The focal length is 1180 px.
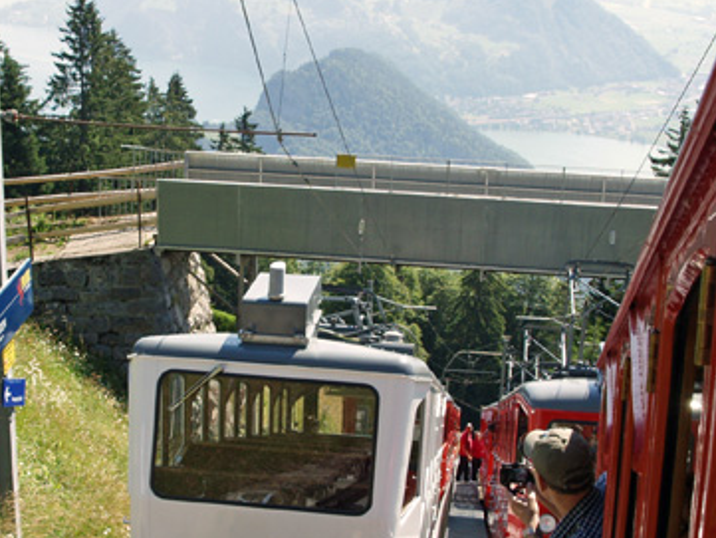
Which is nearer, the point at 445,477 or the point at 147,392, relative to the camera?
the point at 147,392

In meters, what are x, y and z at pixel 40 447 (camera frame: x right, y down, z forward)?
(-3.96, 2.23, 14.38)

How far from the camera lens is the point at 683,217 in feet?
9.80

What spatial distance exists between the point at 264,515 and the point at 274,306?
1.36m

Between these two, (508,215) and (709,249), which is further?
(508,215)

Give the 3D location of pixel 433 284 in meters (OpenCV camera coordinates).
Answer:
(3.81, 0.84, 60.49)

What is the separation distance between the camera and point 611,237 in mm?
21698

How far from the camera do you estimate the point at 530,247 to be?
2190cm

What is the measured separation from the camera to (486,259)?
21.9m

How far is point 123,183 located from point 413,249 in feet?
111

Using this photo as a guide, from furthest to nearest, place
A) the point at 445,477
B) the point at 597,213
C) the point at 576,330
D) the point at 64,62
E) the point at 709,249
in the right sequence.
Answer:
the point at 64,62, the point at 597,213, the point at 576,330, the point at 445,477, the point at 709,249

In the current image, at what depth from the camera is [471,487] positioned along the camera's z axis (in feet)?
63.6

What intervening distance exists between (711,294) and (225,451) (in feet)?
18.2

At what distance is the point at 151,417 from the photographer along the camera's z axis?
24.7ft

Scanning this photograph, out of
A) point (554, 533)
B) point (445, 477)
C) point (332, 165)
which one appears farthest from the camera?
point (332, 165)

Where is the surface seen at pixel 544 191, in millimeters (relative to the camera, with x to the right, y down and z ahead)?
(3851, -1593, 24850)

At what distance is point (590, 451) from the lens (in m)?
4.72

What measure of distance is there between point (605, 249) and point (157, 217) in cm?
834

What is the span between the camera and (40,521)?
11703mm

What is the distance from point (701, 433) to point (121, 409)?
1749cm

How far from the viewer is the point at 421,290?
5823cm

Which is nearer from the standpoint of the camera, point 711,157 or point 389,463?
point 711,157

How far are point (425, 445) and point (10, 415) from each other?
12.2ft
